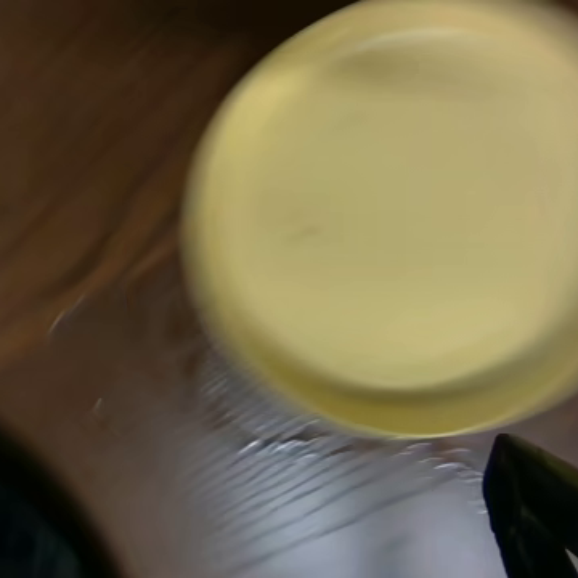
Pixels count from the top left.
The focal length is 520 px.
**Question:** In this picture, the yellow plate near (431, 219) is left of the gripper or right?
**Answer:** Going by the photo, right.

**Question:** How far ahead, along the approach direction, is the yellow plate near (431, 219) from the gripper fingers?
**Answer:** It's 15.1 cm.

